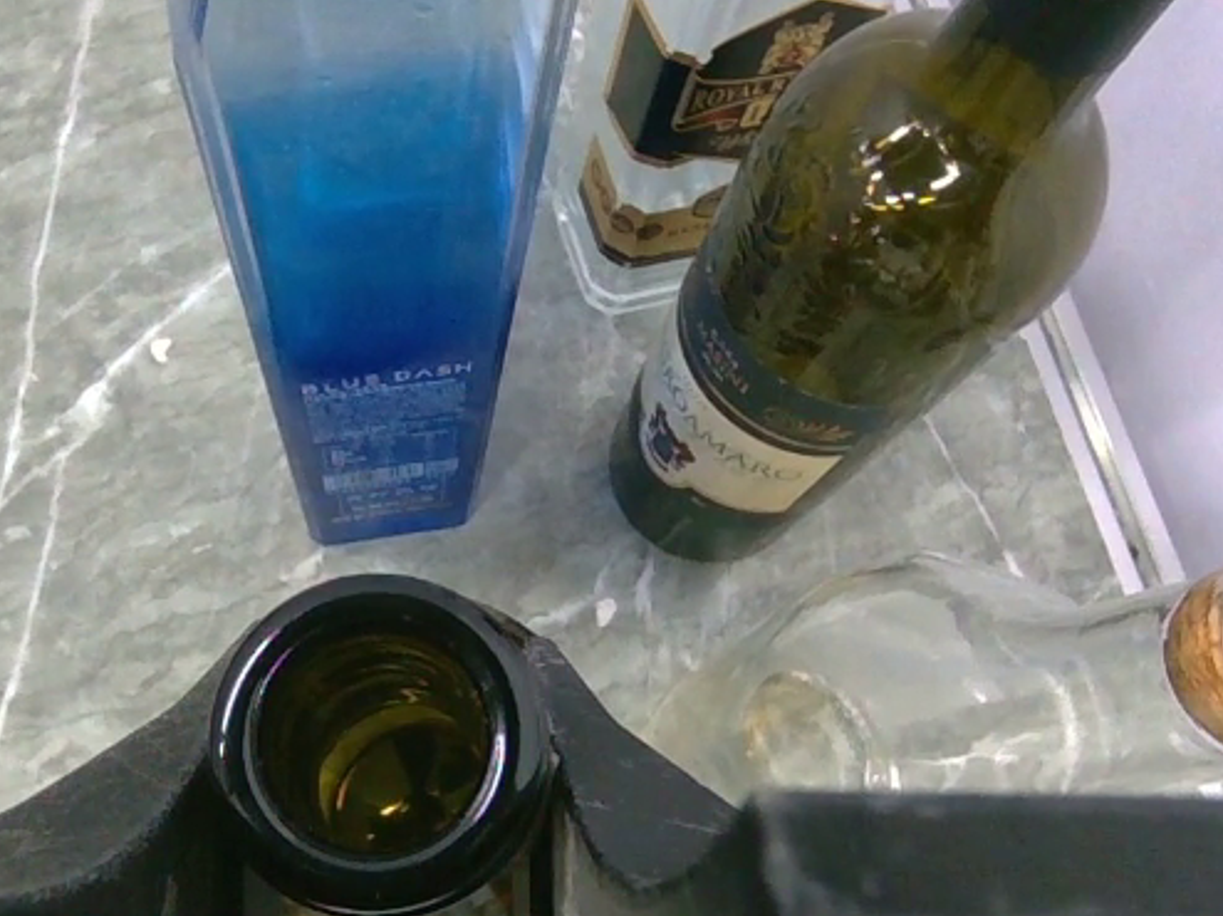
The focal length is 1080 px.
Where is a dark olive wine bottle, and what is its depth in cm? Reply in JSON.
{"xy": [904, 224], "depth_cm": 21.2}
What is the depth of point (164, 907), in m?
0.076
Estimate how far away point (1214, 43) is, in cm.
38.6
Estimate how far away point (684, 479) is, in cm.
33.3
